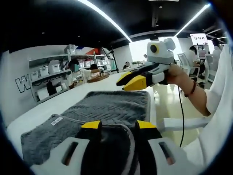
Operator: How far is the spot at pixel (100, 96) from me, looking through this camera? [cm]
Robot: 37
Operator: How far is the white label at (56, 120) from me, looking through this camera? [cm]
Robot: 18
Operator: How far is the spot at pixel (69, 107) from me, looking through this camera? [cm]
Robot: 32
Operator: How far is the grey towel at (109, 106) from me, looking through this camera? [cm]
Robot: 25
